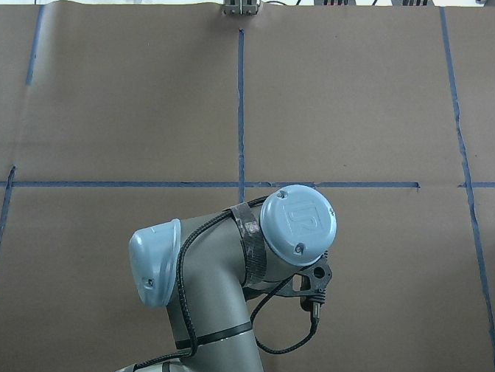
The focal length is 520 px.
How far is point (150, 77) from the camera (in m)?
0.979
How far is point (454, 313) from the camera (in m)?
0.821
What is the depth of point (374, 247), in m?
0.861
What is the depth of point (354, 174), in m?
0.905
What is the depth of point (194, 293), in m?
0.463
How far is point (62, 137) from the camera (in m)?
0.931
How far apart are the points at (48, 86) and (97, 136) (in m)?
0.149
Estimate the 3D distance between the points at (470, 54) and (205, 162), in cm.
55.9
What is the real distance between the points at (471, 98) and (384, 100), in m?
0.163
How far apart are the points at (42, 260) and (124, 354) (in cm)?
21.5
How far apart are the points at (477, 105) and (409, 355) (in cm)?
49.3
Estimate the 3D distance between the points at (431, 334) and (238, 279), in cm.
44.5
